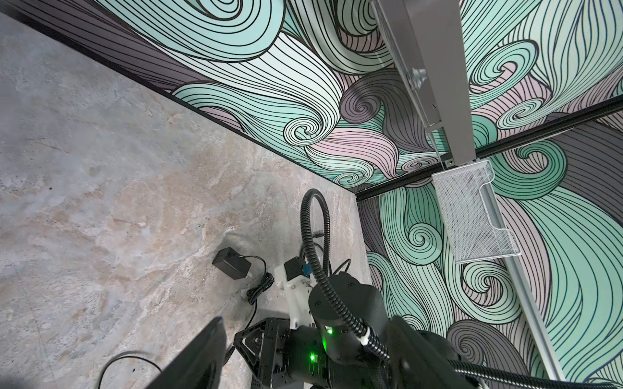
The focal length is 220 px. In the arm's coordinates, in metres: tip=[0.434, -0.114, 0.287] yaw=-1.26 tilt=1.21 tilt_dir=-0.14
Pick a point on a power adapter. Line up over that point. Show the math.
Power adapter: pixel (232, 264)
Going straight down, the gripper lands at: (121, 335)
Gap right in the picture ~ 0.110 m
Gap up in the picture ~ 0.094 m
Picture right, in the arm's axes = (cos(yaw), sin(yaw)) = (cos(-1.26), sin(-1.26)) = (0.306, -0.952)
Picture up, in the arm's axes = (-sin(yaw), cos(yaw)) = (0.952, 0.306)
Move = gap right * picture right + gap up * picture up = 0.110 * (0.306, -0.952) + 0.094 * (0.952, 0.306) = (0.123, -0.076) m
Target = tip + move = (0.434, -0.114) + (0.123, -0.076) = (0.557, -0.190) m
Length of the move = sqrt(0.123**2 + (-0.076)**2) = 0.145 m
Already lined up (within 0.02 m)? 0.145 >= 0.02, so no
